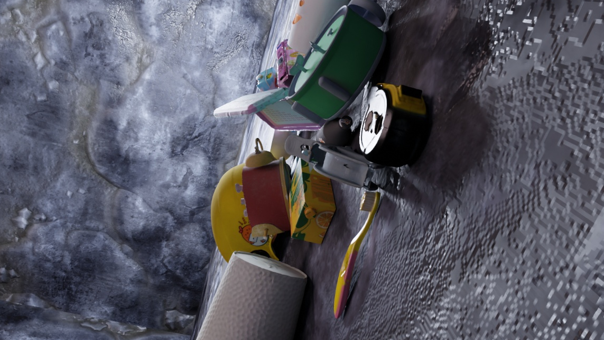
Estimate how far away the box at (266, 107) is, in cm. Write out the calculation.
Edge pixels: (213, 111), (320, 127)
Physical size ~ 17.4 cm
Size in pixels = sqrt((320 - 213)**2 + (127 - 111)**2) = 108 px
Focal length ~ 480 px
Depth = focal length * physical size / size in pixels = 480 * 17.4 / 108 = 77.3 cm
